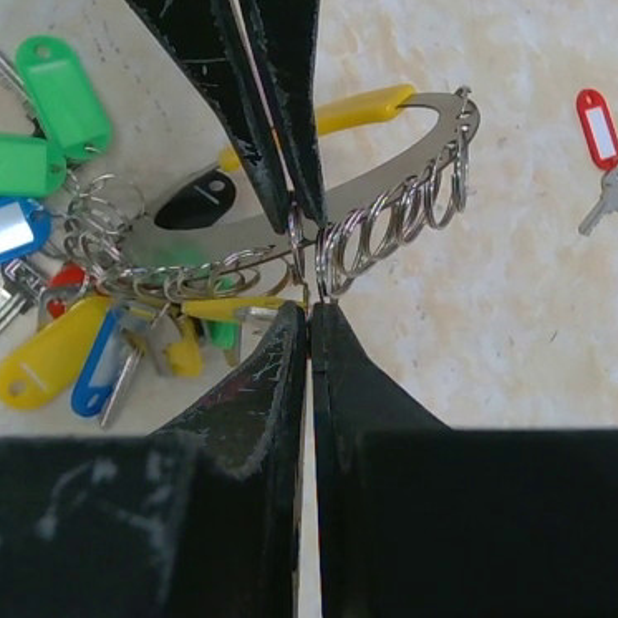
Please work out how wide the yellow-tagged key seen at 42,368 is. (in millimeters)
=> 20 mm
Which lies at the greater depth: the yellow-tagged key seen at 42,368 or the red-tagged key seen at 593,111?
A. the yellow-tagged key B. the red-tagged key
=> B.
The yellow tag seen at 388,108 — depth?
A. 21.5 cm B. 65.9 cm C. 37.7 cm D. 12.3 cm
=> A.
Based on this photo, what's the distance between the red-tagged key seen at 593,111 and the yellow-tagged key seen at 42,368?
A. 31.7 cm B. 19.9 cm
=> A.
